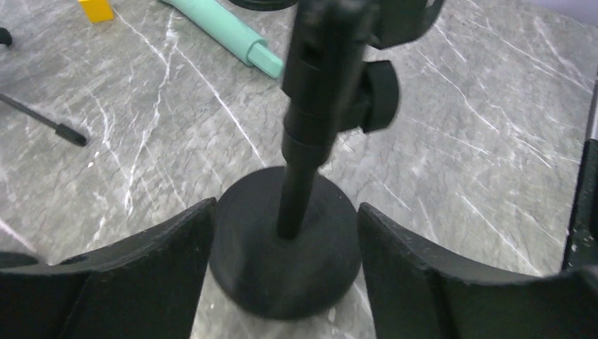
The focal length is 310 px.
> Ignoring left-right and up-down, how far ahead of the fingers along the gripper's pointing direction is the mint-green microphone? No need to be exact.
8 inches.
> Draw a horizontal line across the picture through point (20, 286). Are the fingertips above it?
Yes.
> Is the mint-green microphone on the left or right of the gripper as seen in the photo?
Left.
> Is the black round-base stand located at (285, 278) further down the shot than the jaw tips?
Yes.
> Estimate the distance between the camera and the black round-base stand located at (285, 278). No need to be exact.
8 inches.
